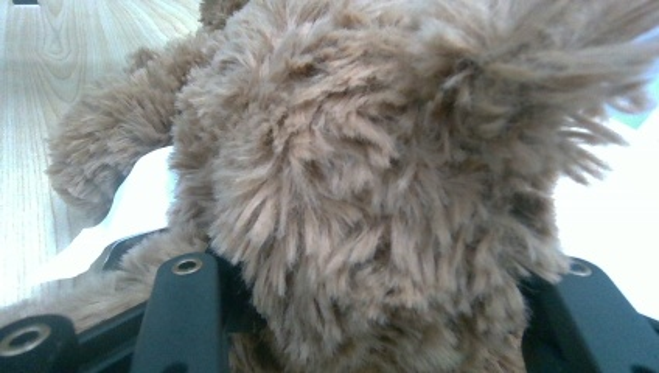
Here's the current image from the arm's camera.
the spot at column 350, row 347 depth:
67 millimeters
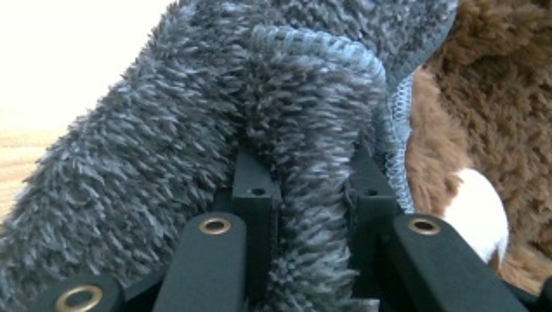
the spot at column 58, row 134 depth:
203 millimeters
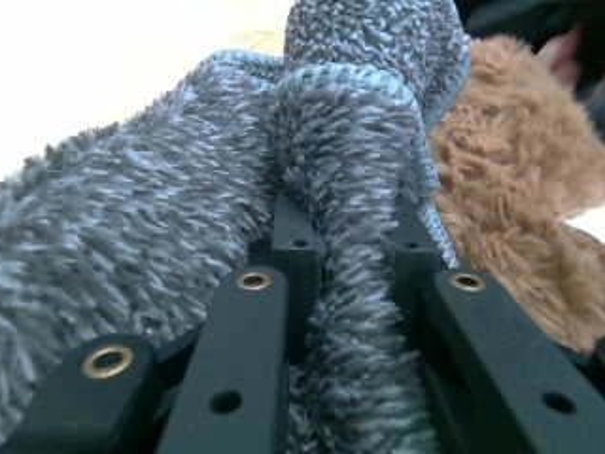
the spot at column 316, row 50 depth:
110 millimeters
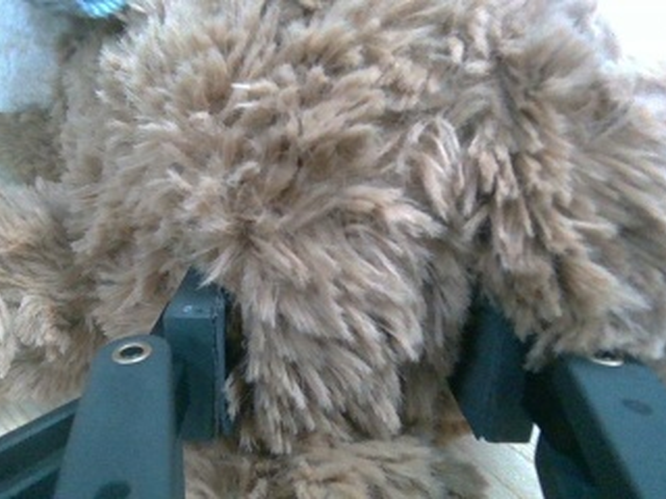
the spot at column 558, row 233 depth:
67 millimeters
